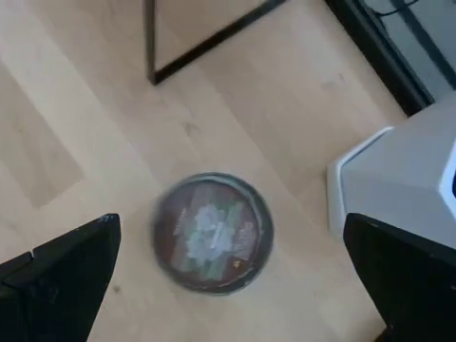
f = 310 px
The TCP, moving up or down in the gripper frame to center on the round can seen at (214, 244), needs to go 6 cm down.
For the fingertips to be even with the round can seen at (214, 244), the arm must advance 7 cm.
